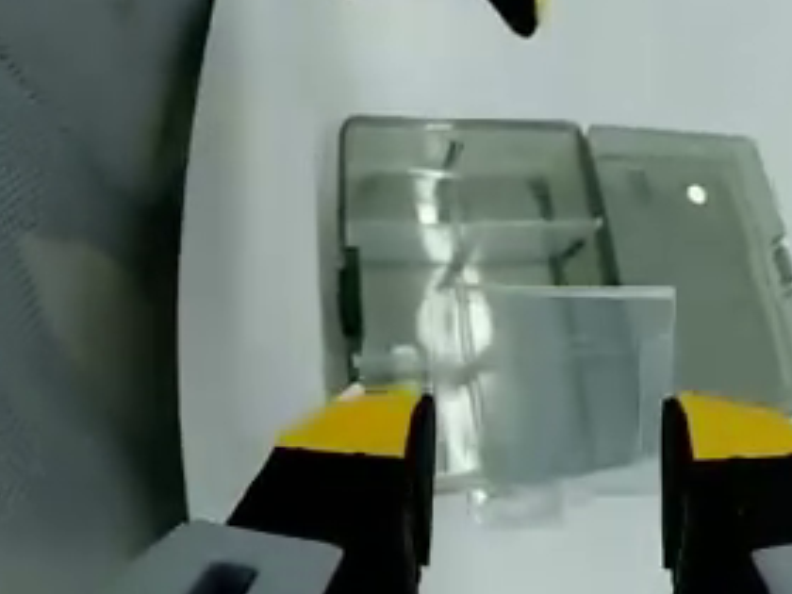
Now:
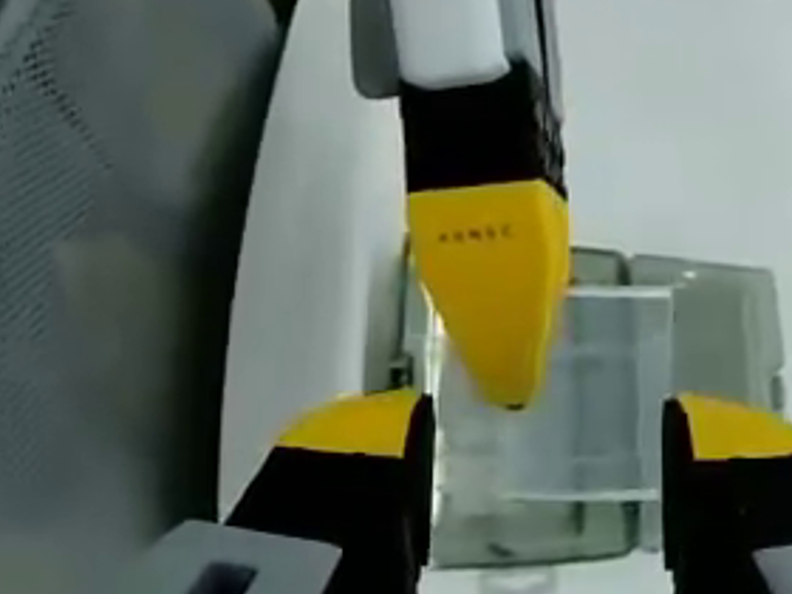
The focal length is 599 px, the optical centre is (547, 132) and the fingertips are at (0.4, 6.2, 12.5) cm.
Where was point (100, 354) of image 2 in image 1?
[45, 313]
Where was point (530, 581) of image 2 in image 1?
[533, 503]
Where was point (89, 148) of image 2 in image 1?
[28, 100]
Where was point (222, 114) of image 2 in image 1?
[159, 66]
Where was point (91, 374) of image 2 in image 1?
[36, 332]
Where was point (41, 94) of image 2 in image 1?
out of view
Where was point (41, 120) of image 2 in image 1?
out of view
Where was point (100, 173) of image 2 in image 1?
[40, 129]
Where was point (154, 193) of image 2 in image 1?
[94, 147]
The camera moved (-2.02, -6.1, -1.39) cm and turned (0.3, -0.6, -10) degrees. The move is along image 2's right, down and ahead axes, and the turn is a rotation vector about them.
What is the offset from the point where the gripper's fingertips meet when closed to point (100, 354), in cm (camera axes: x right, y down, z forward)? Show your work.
Same point in image 1: (45, 313)
Lens distortion: too large to triangulate
Estimated depth ≈ 19.0 cm
Right of the camera ≈ -19.1 cm
Down from the camera ≈ 9.5 cm
Offset = (right, down, depth) - fingertips = (-19.1, 9.5, 19.0) - (0.4, 6.2, 12.5) = (-19.5, 3.3, 6.5) cm
Would closing now pinch that exact spot? no
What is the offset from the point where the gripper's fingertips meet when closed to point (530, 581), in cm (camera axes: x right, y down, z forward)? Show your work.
Same point in image 1: (533, 503)
Lens distortion: too large to triangulate
Estimated depth ≈ 24.7 cm
Right of the camera ≈ -0.9 cm
Down from the camera ≈ 23.3 cm
Offset = (right, down, depth) - fingertips = (-0.9, 23.3, 24.7) - (0.4, 6.2, 12.5) = (-1.3, 17.1, 12.2) cm
Would closing now pinch that exact spot? no
